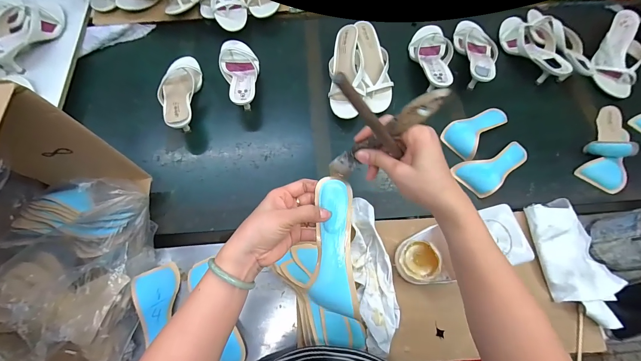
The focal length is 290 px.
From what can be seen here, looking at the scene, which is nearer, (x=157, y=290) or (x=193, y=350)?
(x=193, y=350)

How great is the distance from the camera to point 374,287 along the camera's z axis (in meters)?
0.525

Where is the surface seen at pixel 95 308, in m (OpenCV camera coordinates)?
(-0.335, 0.191, 0.435)

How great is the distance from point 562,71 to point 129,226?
3.208 ft

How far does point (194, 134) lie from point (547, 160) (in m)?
0.823

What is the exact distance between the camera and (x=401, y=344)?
1.648 ft

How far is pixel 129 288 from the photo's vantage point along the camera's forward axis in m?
0.461

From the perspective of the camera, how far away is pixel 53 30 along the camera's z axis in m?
0.751

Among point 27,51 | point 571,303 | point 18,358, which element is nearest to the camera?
point 18,358

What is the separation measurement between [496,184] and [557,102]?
358 millimetres

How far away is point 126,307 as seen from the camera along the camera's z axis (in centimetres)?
45.7

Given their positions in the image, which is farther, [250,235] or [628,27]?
[628,27]

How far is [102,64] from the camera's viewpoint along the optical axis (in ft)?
2.491

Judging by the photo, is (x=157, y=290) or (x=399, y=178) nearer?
(x=399, y=178)

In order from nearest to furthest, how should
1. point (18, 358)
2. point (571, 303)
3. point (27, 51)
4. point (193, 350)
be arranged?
point (193, 350)
point (18, 358)
point (571, 303)
point (27, 51)

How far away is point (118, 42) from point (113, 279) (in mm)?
693

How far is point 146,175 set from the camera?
57.9cm

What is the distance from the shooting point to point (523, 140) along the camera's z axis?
691 millimetres

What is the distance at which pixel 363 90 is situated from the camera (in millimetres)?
684

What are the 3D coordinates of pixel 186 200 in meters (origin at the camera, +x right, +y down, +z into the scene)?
(-0.283, 0.043, 0.614)

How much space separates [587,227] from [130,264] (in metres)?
0.844

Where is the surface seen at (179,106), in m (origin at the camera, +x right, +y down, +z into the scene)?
(-0.311, -0.163, 0.643)

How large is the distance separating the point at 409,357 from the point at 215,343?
344 millimetres
